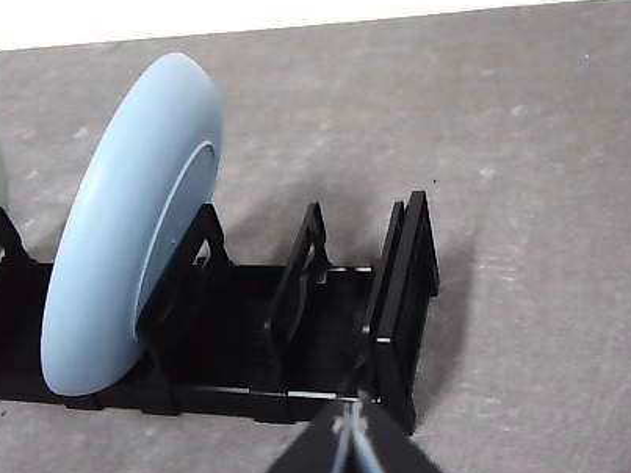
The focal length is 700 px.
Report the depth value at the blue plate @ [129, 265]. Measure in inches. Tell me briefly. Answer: I'd estimate 13 inches.
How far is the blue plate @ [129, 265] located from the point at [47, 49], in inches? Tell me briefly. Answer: The distance is about 26 inches.
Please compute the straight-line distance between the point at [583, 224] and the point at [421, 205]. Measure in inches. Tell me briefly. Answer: The distance is about 5 inches.
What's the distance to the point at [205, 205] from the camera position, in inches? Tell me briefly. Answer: It's about 18 inches away.
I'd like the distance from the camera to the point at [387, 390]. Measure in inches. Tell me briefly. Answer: The camera is 14 inches from the point at [387, 390].
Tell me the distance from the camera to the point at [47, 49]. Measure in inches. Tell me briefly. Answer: 36 inches or so.
